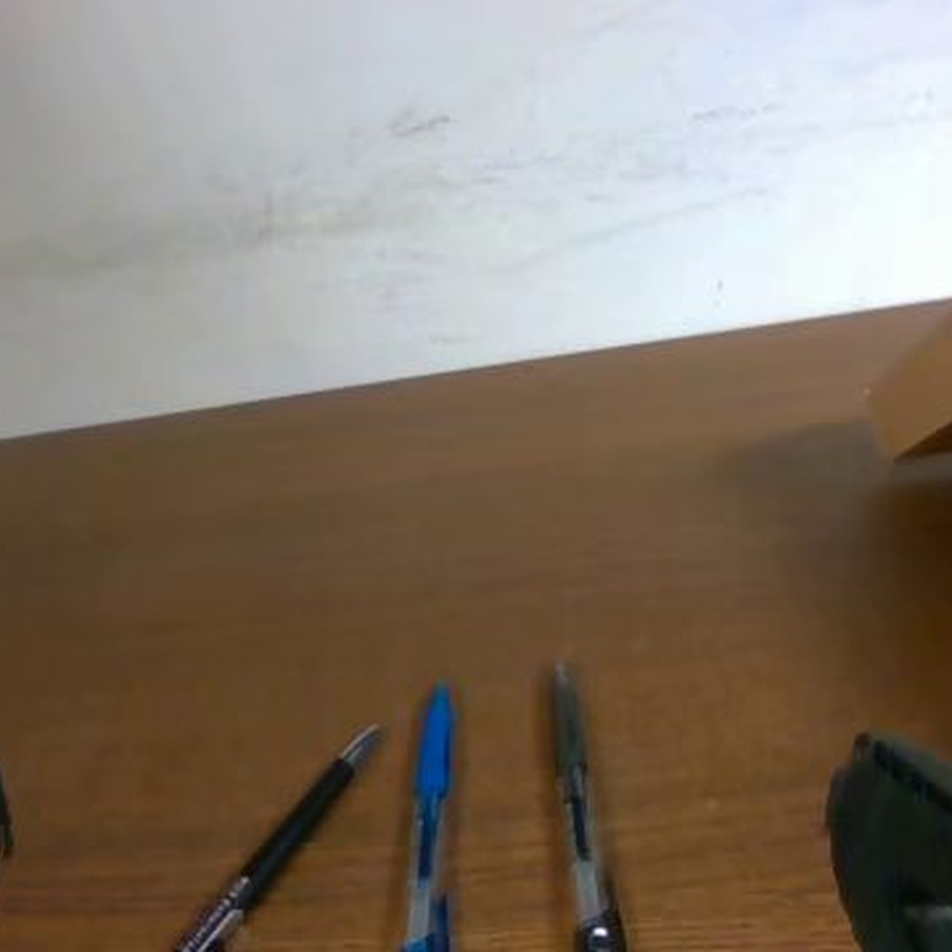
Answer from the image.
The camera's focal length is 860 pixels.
TCP approach offset of the black pen at (255, 876) = 4.8 in
gripper lateral delta to the black pen at (255, 876) = Left by 2.2 in
the blue pen at (424, 871) forward offset from the gripper tips along the gripper's axis = 4.6 in
Wrist image vertical direction from the gripper's centerline for the black pen at (255, 876) = Down
